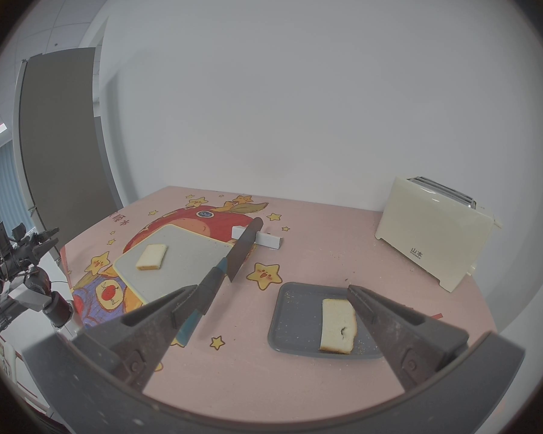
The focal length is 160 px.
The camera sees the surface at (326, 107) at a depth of 372 millimeters.
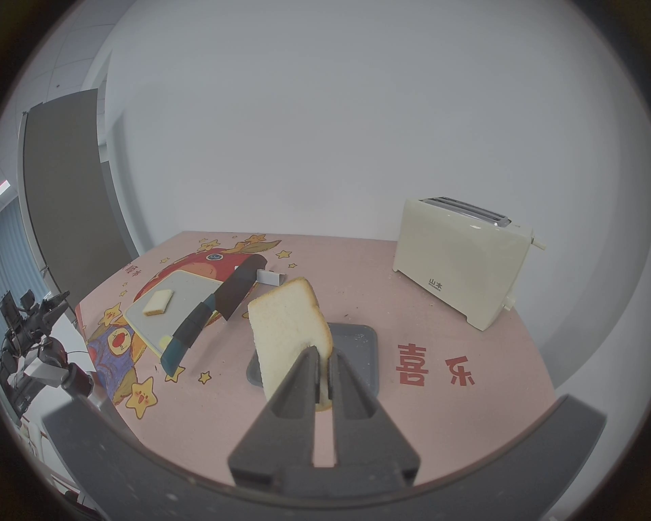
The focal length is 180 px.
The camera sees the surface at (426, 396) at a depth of 157 millimeters.
